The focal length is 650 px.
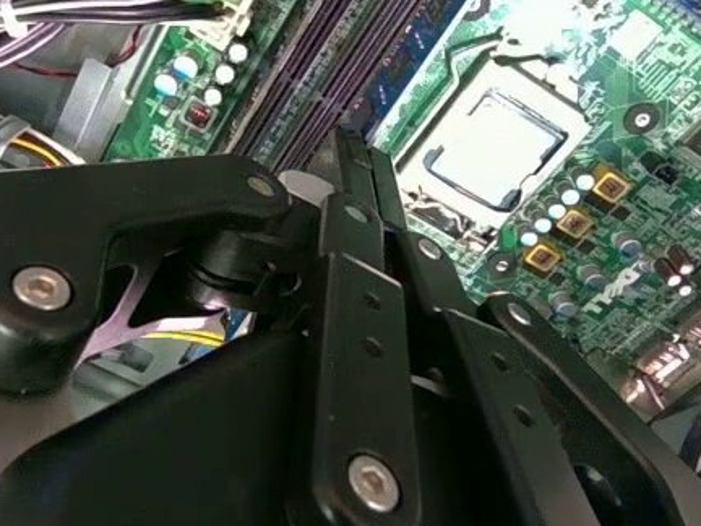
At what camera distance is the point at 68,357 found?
73 millimetres

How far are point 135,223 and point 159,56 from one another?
5.62 inches

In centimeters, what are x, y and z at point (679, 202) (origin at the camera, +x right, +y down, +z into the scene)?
(12.3, -2.3, 24.9)

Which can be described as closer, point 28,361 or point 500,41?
point 28,361

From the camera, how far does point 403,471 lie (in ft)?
0.231

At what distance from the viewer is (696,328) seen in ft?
0.914

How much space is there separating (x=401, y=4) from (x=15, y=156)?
14.0 cm

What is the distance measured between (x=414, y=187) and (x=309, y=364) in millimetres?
165

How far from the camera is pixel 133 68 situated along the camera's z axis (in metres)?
0.221

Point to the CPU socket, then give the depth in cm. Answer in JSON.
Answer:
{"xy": [498, 148], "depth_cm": 22.9}

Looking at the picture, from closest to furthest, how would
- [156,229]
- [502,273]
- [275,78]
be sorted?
[156,229] < [275,78] < [502,273]

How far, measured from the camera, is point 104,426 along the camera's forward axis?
2.57 inches

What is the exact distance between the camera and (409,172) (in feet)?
0.768

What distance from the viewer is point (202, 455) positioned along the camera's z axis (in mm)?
68

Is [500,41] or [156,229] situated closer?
[156,229]

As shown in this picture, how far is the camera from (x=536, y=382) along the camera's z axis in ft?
0.388

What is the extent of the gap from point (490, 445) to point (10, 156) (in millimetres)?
193

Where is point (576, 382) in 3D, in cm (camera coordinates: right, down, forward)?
(3.9, 2.0, 11.5)
